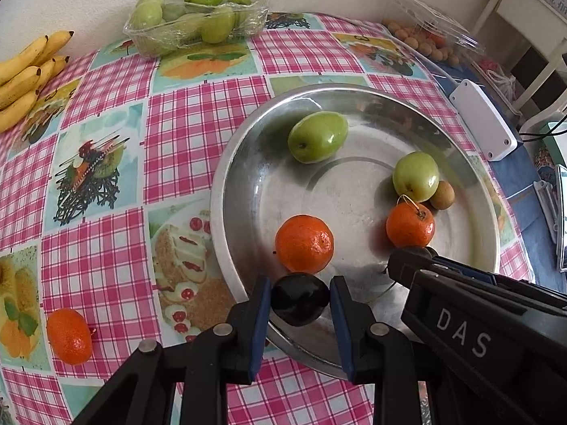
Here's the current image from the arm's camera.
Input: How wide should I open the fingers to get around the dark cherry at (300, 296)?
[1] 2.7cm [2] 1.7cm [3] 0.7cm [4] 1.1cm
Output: 1
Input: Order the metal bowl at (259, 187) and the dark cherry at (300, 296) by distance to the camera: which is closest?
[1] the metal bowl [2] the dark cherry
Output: 2
